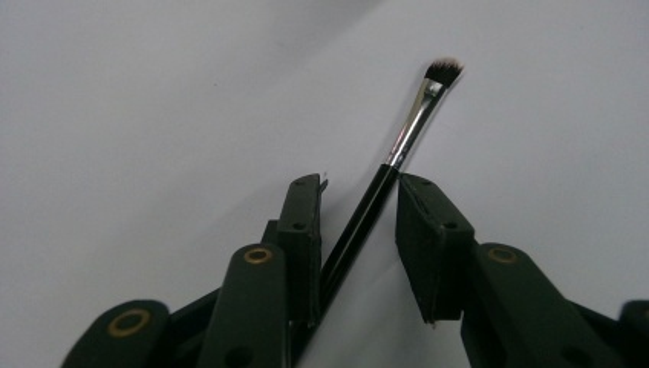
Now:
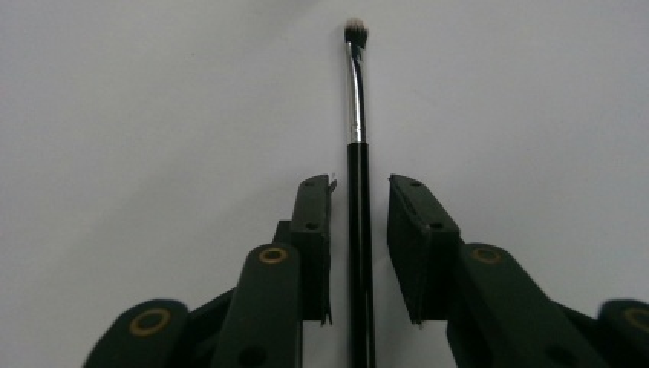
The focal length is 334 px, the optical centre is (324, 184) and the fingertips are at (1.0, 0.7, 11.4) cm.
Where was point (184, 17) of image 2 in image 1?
[205, 43]
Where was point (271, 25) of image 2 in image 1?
[294, 56]
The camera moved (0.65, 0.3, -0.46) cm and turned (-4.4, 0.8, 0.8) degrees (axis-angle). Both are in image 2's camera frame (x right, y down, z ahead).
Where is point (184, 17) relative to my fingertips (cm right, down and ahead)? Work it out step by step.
In image 1: (205, 43)
Lens distortion: small
With the camera's turn undone = (205, 43) rotated by (4.4, -0.8, -0.8) degrees = (193, 13)
Disparity in x = 193 - 184 = 9 px, too small to triangulate
Depth by eye ≈ 13.9 cm
Right of the camera = (x - centre x) × depth / focal length = (184 - 324) × 13.9 / 334 = -5.8 cm
Down from the camera = (y - centre y) × depth / focal length = (17 - 184) × 13.9 / 334 = -7.0 cm
Offset = (right, down, depth) - fingertips = (-5.8, -7.0, 13.9) - (1.0, 0.7, 11.4) = (-6.8, -7.7, 2.5) cm
Would the fingertips close on that exact spot? no
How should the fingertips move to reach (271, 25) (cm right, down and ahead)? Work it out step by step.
In image 1: (294, 56)
Lens distortion: small
With the camera's turn undone = (294, 56) rotated by (4.4, -0.8, -0.8) degrees = (286, 26)
Disparity in x = 286 - 271 = 15 px
Pixels from centre = 286 - 324 = -38 px
Depth = (focal length × move right - pixels from centre × move ahead) / disparity = (334 × 0.65 - (-38) × (-0.46)) / 15 = (217.1 - 17.48) / 15 = 199.62 / 15 = 13.3 cm
Right of the camera = (x - centre x) × depth / focal length = (271 - 324) × 13.3 / 334 = -2.1 cm
Down from the camera = (y - centre y) × depth / focal length = (25 - 184) × 13.3 / 334 = -6.3 cm
Offset = (right, down, depth) - fingertips = (-2.1, -6.3, 13.3) - (1.0, 0.7, 11.4) = (-3.1, -7.0, 1.9) cm
Would the fingertips close on that exact spot? no
